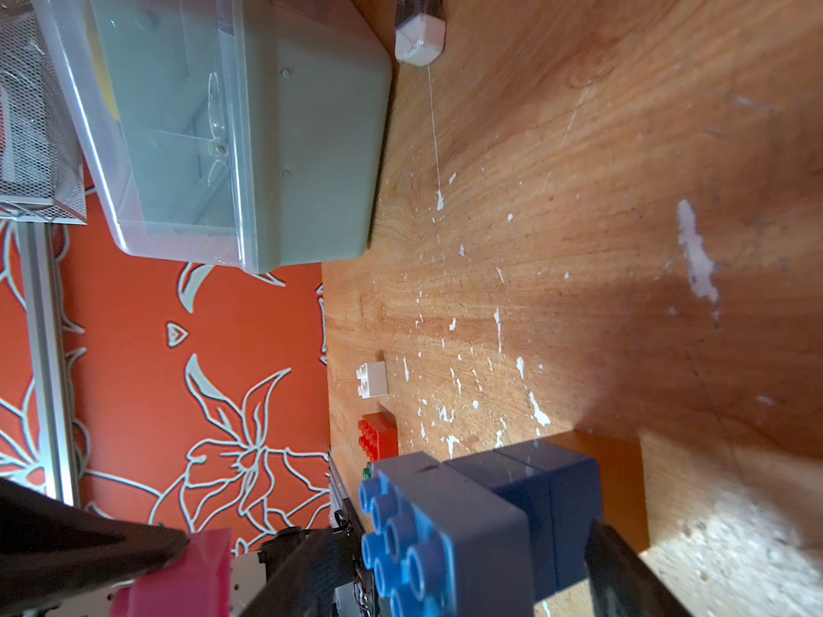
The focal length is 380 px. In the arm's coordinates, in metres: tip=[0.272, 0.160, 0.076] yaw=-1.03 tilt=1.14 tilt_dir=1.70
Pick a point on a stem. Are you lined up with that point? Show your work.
Stem: pixel (541, 517)
Spot straight below the gripper: (545, 521)
Offset right in the image ≈ 0.001 m
Offset up in the image ≈ 0.002 m
Image right, in the arm's axes = (cos(yaw), sin(yaw)) = (cos(-1.03), sin(-1.03)) = (0.515, -0.857)
Image up, in the arm's axes = (-sin(yaw), cos(yaw)) = (0.857, 0.515)
Move = offset right * image right + offset up * image up = 0.001 * (0.515, -0.857) + 0.002 * (0.857, 0.515) = (0.002, 0.000) m
Target = tip + move = (0.272, 0.160) + (0.002, 0.000) = (0.274, 0.160) m
Distance to move = sqrt(0.002^2 + 0.000^2) = 0.002 m
Lined up (within 0.02 m)? 0.002 < 0.02, so yes
